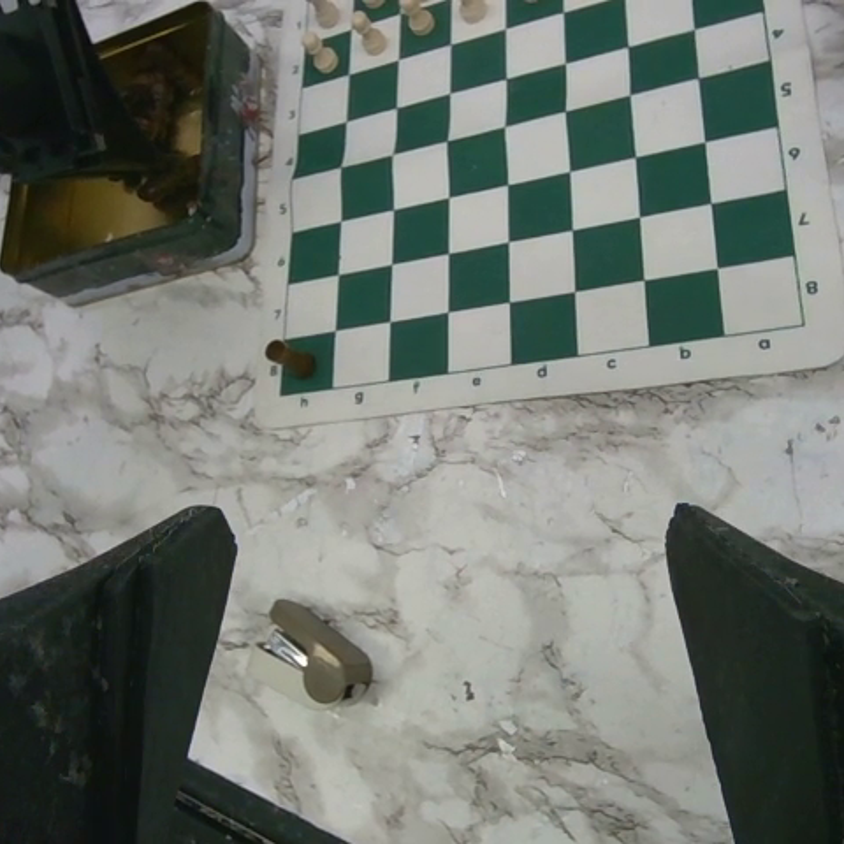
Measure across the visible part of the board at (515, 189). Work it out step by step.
Physical size ≈ 33.7 cm
Endpoints: (264, 217), (823, 156)
Size in the image = √((823 - 264)² + (217 - 156)²) = 562 px
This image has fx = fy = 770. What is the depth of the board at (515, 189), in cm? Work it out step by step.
Distance from the camera = focal length · physical size / size in the image = 770 · 33.7 / 562 = 46.2 cm
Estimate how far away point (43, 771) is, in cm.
8.6
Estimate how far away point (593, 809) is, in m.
0.350
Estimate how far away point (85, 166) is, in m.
0.460
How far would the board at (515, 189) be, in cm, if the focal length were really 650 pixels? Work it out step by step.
Distance from the camera = focal length · physical size / size in the image = 650 · 33.7 / 562 = 39.0 cm
